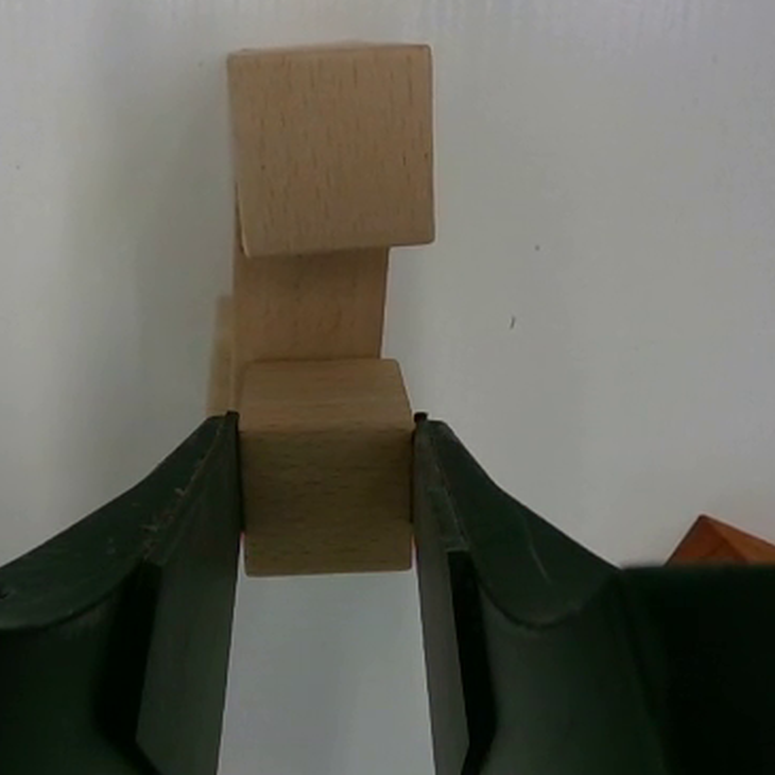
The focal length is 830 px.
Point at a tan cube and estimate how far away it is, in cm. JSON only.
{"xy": [328, 425], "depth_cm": 13.9}
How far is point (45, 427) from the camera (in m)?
0.209
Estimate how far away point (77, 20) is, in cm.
17.9
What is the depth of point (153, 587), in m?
0.087
